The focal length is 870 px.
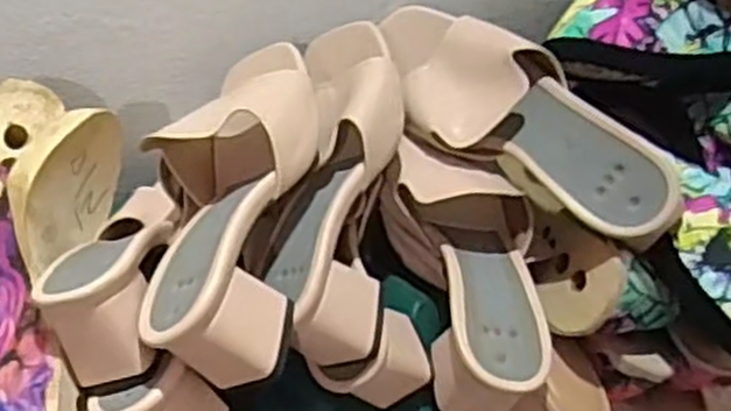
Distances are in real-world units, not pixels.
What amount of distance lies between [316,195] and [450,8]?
0.199 meters

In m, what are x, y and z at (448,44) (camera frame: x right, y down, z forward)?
(0.053, -0.108, 0.605)

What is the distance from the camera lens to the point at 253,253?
1.719 feet

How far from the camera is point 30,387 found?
43.1cm

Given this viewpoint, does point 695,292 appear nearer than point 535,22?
Yes

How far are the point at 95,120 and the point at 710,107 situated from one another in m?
0.433

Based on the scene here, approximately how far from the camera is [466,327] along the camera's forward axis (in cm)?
52.3

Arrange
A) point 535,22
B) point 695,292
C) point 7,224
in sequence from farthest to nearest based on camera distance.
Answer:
point 535,22 → point 695,292 → point 7,224

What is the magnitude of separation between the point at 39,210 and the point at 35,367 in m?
0.097

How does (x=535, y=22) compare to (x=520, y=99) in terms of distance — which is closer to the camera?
(x=520, y=99)

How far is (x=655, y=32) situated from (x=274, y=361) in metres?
0.356

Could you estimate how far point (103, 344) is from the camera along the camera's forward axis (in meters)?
0.429

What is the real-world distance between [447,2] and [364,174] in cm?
18.7

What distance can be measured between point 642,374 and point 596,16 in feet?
0.765

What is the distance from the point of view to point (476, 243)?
1.948 ft

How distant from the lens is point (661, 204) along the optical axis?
529 mm

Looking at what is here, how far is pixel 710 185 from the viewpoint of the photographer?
60.0 centimetres

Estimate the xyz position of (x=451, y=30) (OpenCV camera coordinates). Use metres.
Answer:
(0.056, -0.118, 0.609)

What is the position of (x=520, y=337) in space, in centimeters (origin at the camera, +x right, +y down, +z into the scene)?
(8.8, 7.7, 53.0)

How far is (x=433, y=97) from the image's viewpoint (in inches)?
23.32

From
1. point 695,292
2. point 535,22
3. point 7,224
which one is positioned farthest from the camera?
point 535,22

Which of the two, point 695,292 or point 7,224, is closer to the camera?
point 7,224

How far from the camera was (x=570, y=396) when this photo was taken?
0.557 metres
